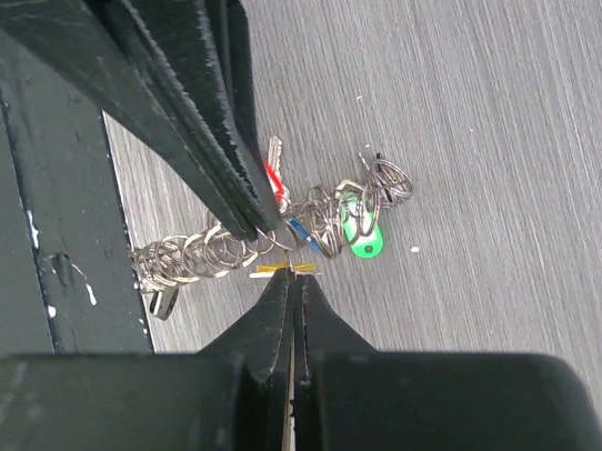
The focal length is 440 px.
the spot at pixel (455, 266) distance to camera ... 30.8 centimetres
the spot at pixel (137, 400) z distance from camera ... 3.2 centimetres
the spot at pixel (370, 84) camera distance ... 30.7 centimetres
